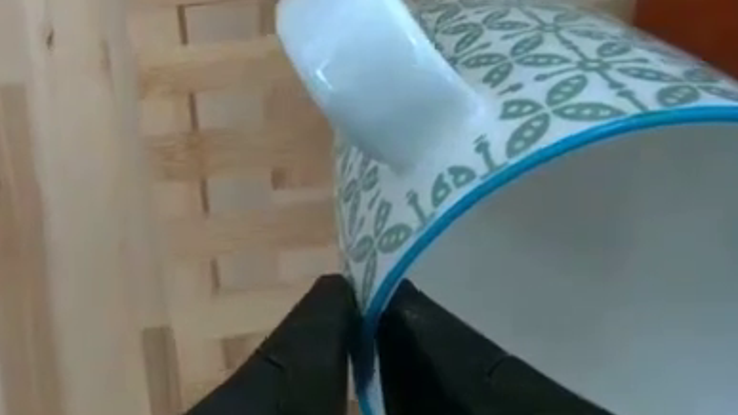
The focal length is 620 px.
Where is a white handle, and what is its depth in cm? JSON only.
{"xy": [388, 90], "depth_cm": 8.7}
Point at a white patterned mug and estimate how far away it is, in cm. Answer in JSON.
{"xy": [626, 214], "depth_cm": 12.4}
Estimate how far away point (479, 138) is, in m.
0.087
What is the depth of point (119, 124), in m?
0.349
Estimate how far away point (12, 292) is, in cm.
35.0
